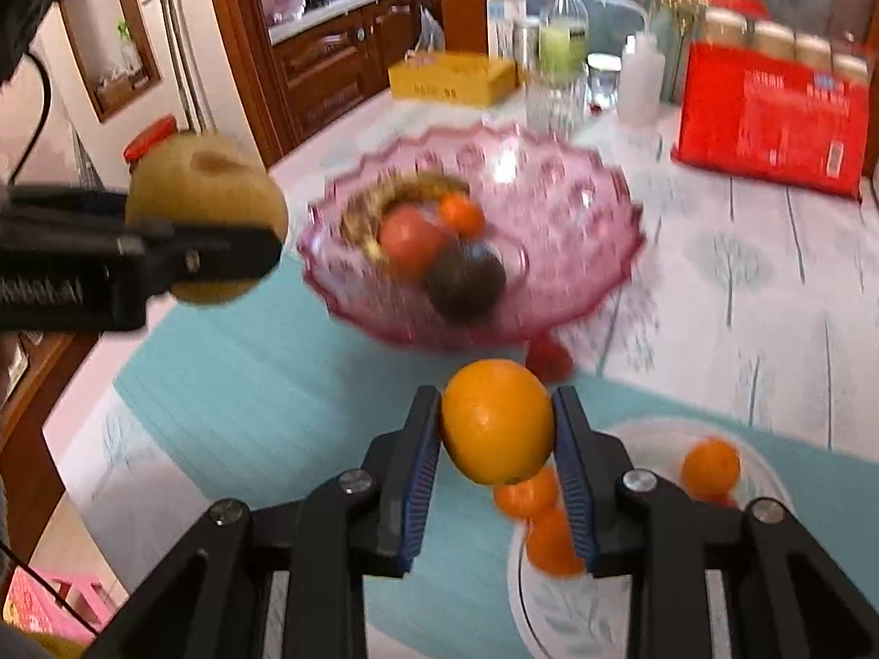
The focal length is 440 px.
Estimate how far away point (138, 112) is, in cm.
102.9
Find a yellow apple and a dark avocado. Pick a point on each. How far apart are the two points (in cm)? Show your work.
Yellow apple: at (194, 178), depth ~ 12.0 cm
Dark avocado: at (464, 284), depth ~ 30.2 cm
Difference across the image ~ 8.9 cm
Depth difference = 30.2 - 12.0 = 18.2 cm
Straight-line distance = sqrt(difference across the image**2 + depth difference**2) = sqrt(8.9**2 + 18.2**2) = 20.3 cm
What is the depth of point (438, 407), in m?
0.110
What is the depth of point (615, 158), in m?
0.510
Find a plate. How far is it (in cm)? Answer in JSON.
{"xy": [563, 216], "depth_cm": 39.8}
